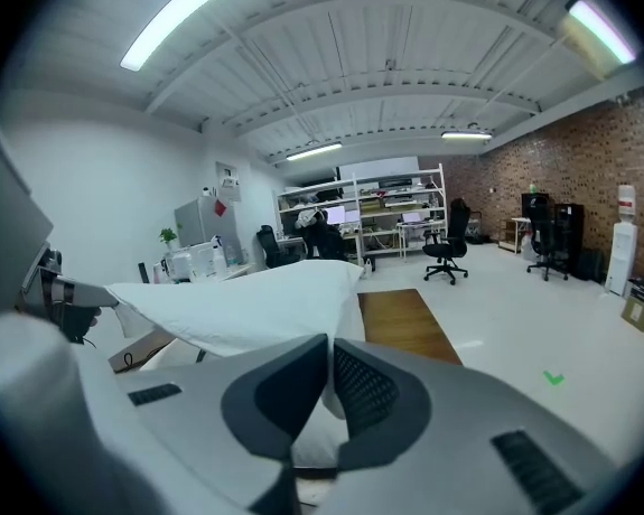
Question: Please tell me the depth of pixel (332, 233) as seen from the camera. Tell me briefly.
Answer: Looks like 7.7ft.

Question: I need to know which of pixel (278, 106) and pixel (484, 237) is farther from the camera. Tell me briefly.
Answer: That would be pixel (484, 237).

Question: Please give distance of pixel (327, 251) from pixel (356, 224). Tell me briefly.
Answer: The distance is about 2.9ft.

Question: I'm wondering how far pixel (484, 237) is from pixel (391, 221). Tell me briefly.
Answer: ~9.1ft

